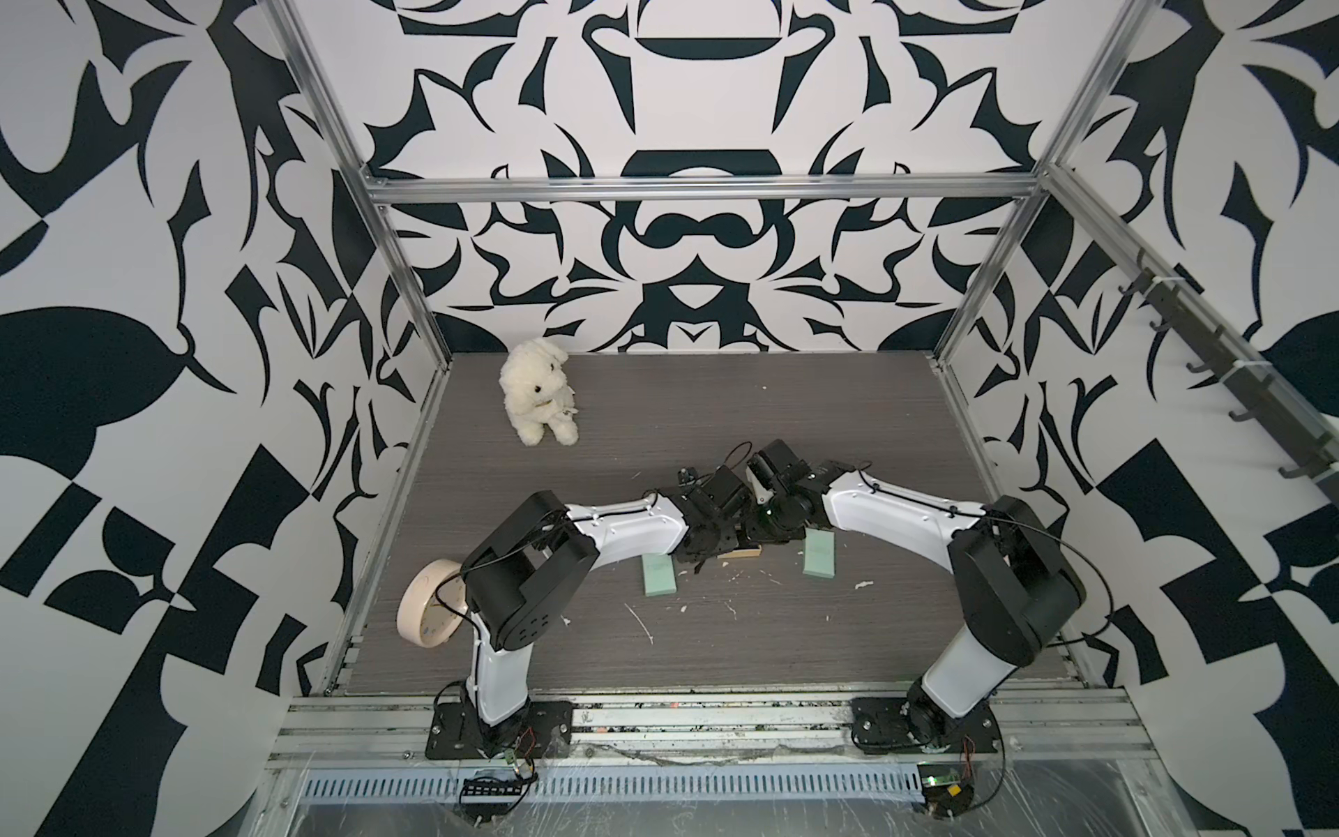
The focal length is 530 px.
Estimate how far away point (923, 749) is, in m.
0.735
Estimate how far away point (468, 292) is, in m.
1.136
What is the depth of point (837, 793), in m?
0.713
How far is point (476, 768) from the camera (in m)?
0.729
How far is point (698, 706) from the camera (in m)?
0.787
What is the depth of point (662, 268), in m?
1.096
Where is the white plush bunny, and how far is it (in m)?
(537, 395), 0.941 m
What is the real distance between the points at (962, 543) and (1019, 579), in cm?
5.4
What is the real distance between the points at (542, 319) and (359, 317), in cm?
36.2
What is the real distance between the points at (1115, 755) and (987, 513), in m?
0.549
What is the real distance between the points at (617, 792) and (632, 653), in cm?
17.6
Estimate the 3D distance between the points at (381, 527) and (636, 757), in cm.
63.4
